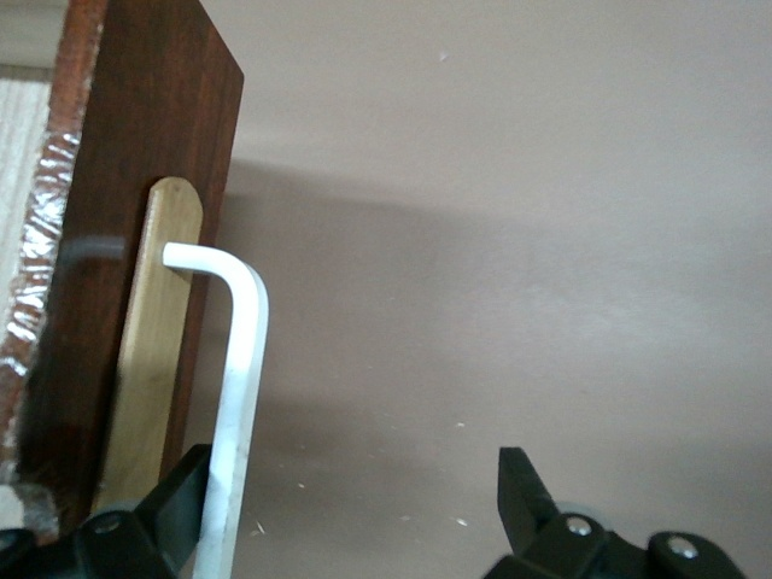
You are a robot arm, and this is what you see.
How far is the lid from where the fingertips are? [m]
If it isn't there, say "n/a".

n/a

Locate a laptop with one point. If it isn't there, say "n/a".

n/a

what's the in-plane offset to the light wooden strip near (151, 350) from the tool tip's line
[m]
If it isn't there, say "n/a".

Left: 0.067 m, up: 0.045 m

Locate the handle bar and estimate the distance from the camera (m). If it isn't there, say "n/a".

(235, 399), 0.140 m

